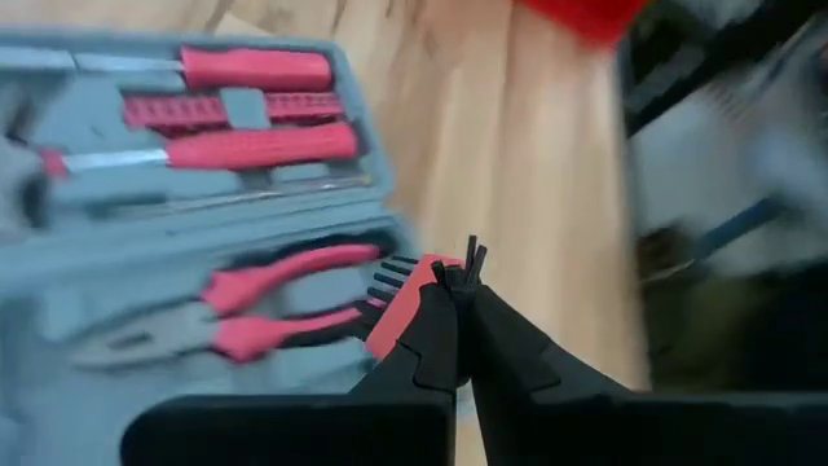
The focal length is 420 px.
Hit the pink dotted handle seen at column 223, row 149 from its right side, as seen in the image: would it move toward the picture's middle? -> no
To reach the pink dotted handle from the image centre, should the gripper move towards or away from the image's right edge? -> away from
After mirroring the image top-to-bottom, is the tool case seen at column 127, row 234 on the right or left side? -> left
